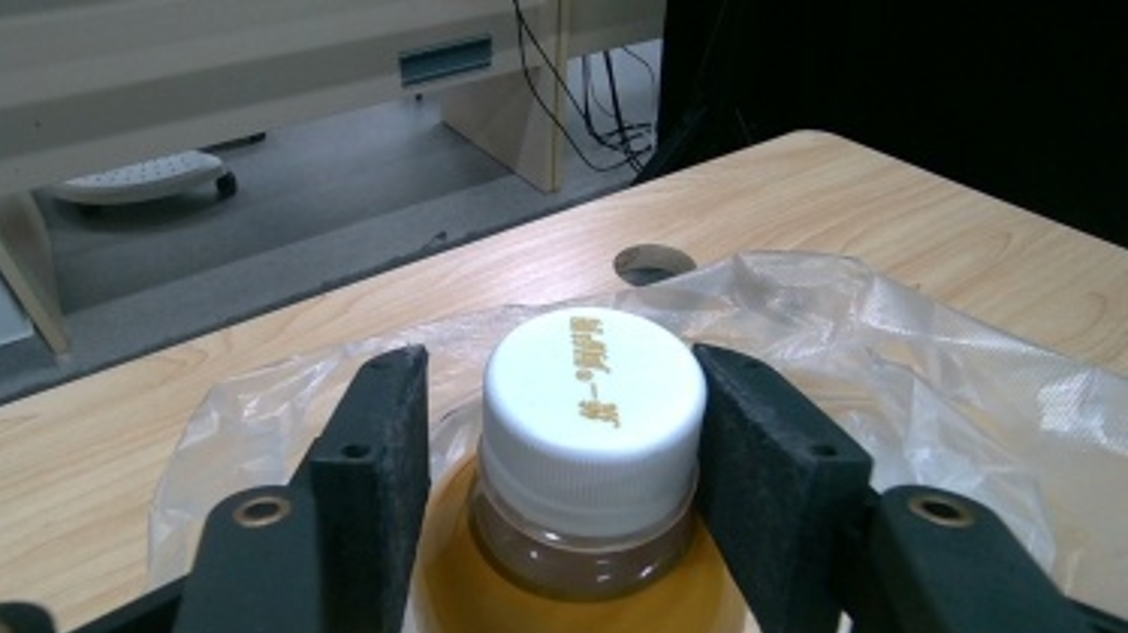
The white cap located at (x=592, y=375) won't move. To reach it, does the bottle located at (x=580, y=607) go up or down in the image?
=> up
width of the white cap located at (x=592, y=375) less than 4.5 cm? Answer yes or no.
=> yes
